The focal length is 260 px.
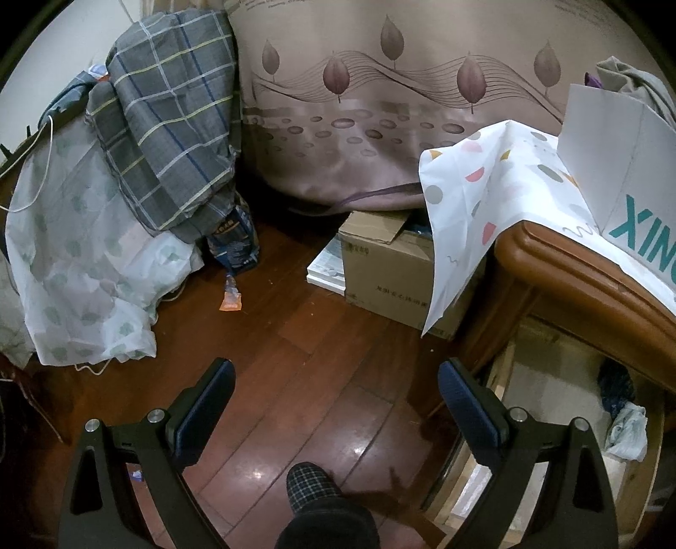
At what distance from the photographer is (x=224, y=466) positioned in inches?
17.13

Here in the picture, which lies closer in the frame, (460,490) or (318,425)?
(460,490)

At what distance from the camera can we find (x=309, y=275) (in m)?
0.751

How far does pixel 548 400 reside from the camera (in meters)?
0.235

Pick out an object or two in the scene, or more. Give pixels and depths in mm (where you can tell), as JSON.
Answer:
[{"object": "wooden cabinet", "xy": [592, 270]}, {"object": "dark blue garment", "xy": [617, 384]}, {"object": "dark wooden floor", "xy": [296, 346], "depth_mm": 629}, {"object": "cardboard box", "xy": [389, 270], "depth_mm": 530}, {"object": "checked slipper", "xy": [313, 486], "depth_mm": 360}, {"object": "white box", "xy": [625, 169]}]

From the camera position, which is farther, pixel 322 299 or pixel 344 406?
pixel 322 299

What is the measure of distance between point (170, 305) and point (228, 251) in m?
0.287

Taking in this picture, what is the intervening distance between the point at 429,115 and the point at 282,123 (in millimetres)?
352

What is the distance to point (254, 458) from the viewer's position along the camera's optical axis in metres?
0.451

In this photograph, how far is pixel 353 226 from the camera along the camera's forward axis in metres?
0.533

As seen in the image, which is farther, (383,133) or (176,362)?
(176,362)

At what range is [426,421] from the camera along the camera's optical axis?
18.96 inches

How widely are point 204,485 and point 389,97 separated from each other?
35.73 inches

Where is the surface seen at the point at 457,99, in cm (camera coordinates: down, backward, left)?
(-34.3, -34.5, -22.0)

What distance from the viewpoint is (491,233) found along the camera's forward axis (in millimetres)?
168

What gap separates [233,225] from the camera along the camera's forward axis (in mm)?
686

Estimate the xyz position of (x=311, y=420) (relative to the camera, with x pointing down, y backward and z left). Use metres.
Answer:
(0.286, -0.507, 0.054)

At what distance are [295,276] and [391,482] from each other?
2.021 feet
